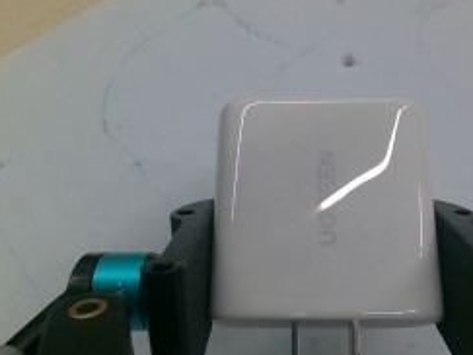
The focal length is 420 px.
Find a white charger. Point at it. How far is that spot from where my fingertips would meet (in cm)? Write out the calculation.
Where the fingertips would meet: pixel (318, 256), depth ~ 11.4 cm
White charger: pixel (326, 235), depth ~ 9.3 cm
Ahead = object depth - fingertip depth = 9.3 - 11.4 = -2.1 cm
Right of the fingertips ~ 0.0 cm
Down from the fingertips ~ -0.6 cm
Total distance = sqrt(ahead**2 + right**2 + down**2) = sqrt((-2.1)**2 + 0.0**2 + (-0.6)**2) = 2.2 cm
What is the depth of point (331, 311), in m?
0.089
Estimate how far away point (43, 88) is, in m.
0.177
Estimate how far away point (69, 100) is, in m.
0.175
